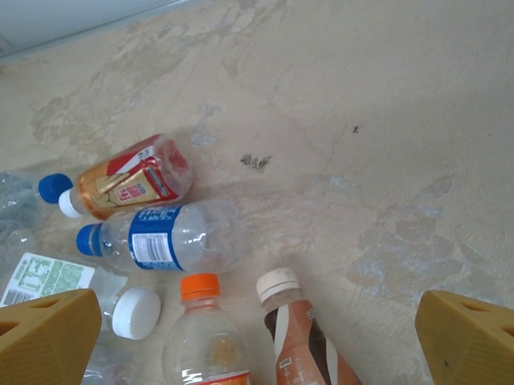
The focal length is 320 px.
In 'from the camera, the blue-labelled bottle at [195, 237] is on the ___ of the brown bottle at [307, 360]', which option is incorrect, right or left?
right
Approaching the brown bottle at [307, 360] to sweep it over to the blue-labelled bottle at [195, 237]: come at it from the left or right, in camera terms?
right
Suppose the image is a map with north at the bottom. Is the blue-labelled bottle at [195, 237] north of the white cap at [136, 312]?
no
